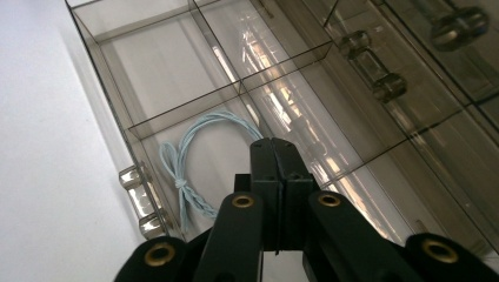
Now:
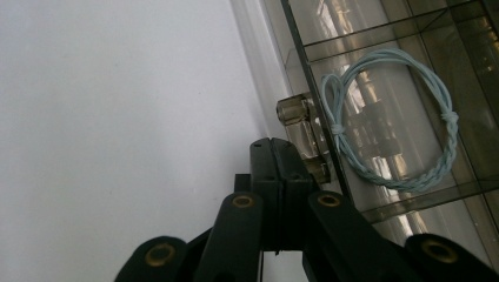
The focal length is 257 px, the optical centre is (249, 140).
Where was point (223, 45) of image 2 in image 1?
[172, 92]
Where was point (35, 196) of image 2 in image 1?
[25, 243]
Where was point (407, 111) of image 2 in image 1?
[318, 116]
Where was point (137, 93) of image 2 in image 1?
[108, 139]
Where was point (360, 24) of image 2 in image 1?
[272, 62]
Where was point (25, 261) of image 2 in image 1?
out of view
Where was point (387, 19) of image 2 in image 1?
[290, 56]
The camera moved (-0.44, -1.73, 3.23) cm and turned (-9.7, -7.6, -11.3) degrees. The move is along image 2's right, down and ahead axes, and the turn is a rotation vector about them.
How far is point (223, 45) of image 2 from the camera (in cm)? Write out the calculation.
In image 1: (172, 92)
Lens distortion: small
Corrected for the turn = (172, 92) rotated by (9.7, 7.6, 11.3) degrees = (220, 36)
Disparity in y = 36 - 45 = -9 px, too small to triangulate
Estimated depth ~ 12.1 cm
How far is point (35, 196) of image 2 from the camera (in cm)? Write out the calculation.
In image 1: (25, 243)
Lens distortion: small
Corrected for the turn = (25, 243) rotated by (9.7, 7.6, 11.3) degrees = (76, 152)
Disparity in y = 152 - 196 = -44 px
Pixels from centre = 152 - 140 = 12 px
Depth = (focal length * move down - pixels from centre * move ahead) / disparity = (257 * (-1.73) - 12 * 3.23) / (-44) = (-444.61 - 38.76) / (-44) = -483.37 / (-44) = 11.0 cm
